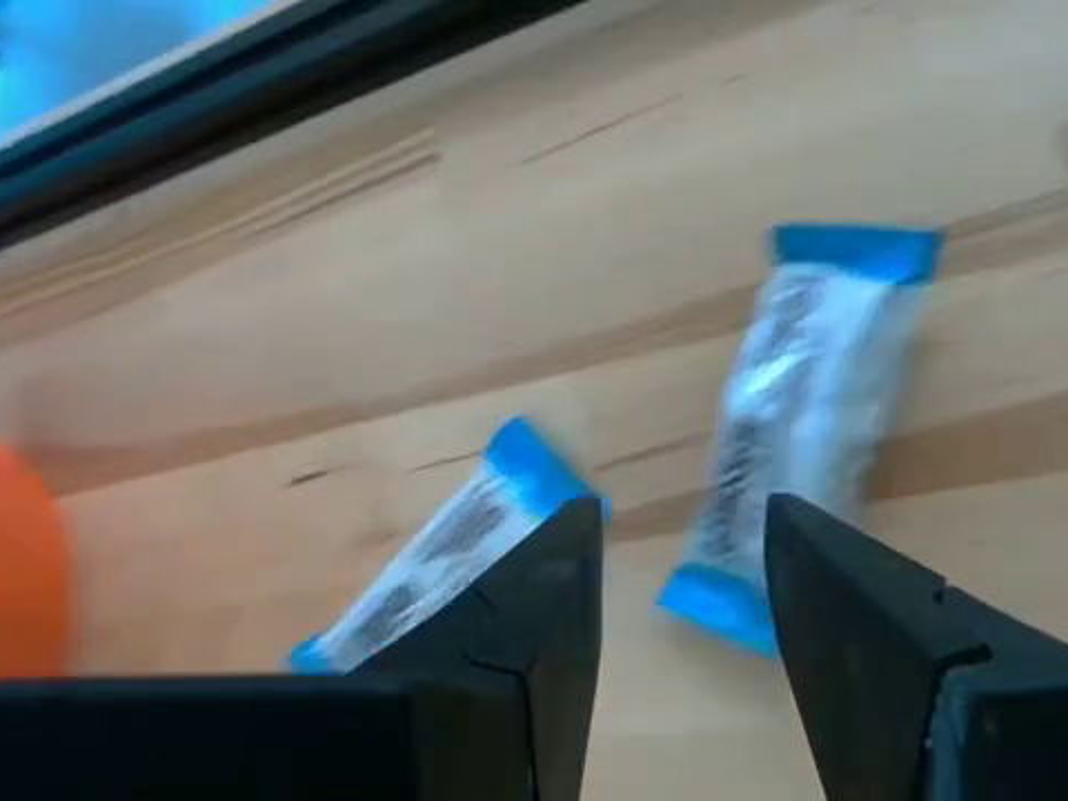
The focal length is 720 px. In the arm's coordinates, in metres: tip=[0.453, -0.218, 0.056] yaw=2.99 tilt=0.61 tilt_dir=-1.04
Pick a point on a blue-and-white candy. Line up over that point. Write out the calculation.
Blue-and-white candy: at (804, 423)
Where the gripper would land: (779, 508)
Error right in the picture: about 0.009 m
Error up in the picture: about 0.018 m
Picture right, in the arm's axes = (cos(yaw), sin(yaw)) = (cos(2.99), sin(2.99)) = (-0.989, 0.151)
Picture up, in the arm's axes = (-sin(yaw), cos(yaw)) = (-0.151, -0.989)
Move = error right * picture right + error up * picture up = 0.009 * (-0.989, 0.151) + 0.018 * (-0.151, -0.989) = (-0.012, -0.016) m
New position = tip + move = (0.453, -0.218) + (-0.012, -0.016) = (0.441, -0.234) m
Length of the move = sqrt((-0.012)^2 + (-0.016)^2) = 0.02000 m
Lined up to begin with (within 0.02 m)? 0.02000 >= 0.02, so no
